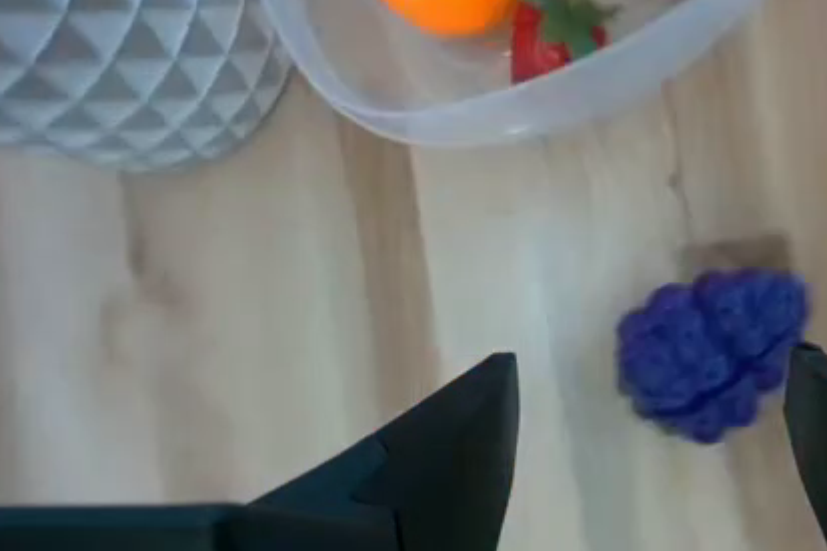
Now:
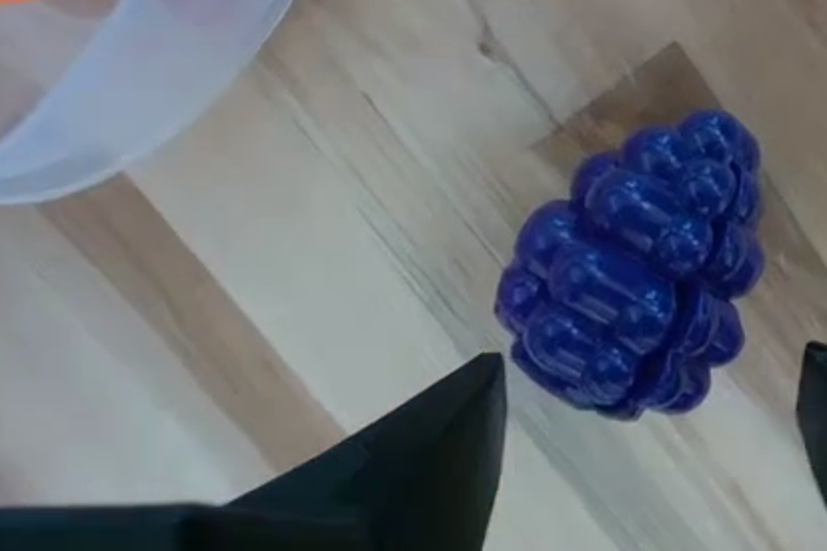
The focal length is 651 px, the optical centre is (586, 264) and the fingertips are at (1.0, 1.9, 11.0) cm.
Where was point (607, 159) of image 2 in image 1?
[721, 274]
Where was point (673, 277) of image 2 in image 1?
[737, 355]
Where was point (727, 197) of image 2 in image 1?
[786, 326]
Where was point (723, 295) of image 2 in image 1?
[757, 386]
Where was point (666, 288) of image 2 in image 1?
[730, 359]
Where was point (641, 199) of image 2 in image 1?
[737, 304]
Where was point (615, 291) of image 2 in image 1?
[699, 347]
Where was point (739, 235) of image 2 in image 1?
[782, 352]
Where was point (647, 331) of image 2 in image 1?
[709, 378]
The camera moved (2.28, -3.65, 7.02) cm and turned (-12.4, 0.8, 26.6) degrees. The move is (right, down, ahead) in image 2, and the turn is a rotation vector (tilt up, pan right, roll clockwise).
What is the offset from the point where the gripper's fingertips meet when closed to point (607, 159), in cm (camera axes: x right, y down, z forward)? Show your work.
Match in image 1: (721, 274)
Lens distortion: small
Without the rotation = (721, 274) rotated by (12.4, -0.8, -26.6) degrees = (673, 75)
Parallax in y = 75 - 159 = -84 px
Pixels from centre = 75 - 264 = -189 px
Depth = (focal length · move down - pixels from centre · move ahead) / parallax = (651 · (-3.65) - (-189) · 7.02) / (-84) = (-2376.15 - (-1326.78)) / (-84) = -1049.37 / (-84) = 12.5 cm
Right of the camera = (x - centre x) · depth / focal length = (607 - 586) · 12.5 / 651 = 0.4 cm
Down from the camera = (y - centre y) · depth / focal length = (159 - 264) · 12.5 / 651 = -2.0 cm
From the fingertips = (right, down, depth) - fingertips = (0.4, -2.0, 12.5) - (1.0, 1.9, 11.0) = (-0.6, -3.9, 1.5) cm
Is that point where the fingertips would close? no
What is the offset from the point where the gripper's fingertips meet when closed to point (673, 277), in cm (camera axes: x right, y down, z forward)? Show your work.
Match in image 1: (737, 355)
Lens distortion: small
Without the rotation = (737, 355) rotated by (12.4, -0.8, -26.6) degrees = (721, 143)
Parallax in y = 143 - 277 = -134 px
Pixels from centre = 143 - 264 = -121 px
Depth = (focal length · move down - pixels from centre · move ahead) / parallax = (651 · (-3.65) - (-121) · 7.02) / (-134) = (-2376.15 - (-849.42)) / (-134) = -1526.73 / (-134) = 11.4 cm
Right of the camera = (x - centre x) · depth / focal length = (673 - 586) · 11.4 / 651 = 1.5 cm
Down from the camera = (y - centre y) · depth / focal length = (277 - 264) · 11.4 / 651 = 0.2 cm
From the fingertips = (right, down, depth) - fingertips = (1.5, 0.2, 11.4) - (1.0, 1.9, 11.0) = (0.5, -1.7, 0.4) cm
Is that point where the fingertips would close? maybe
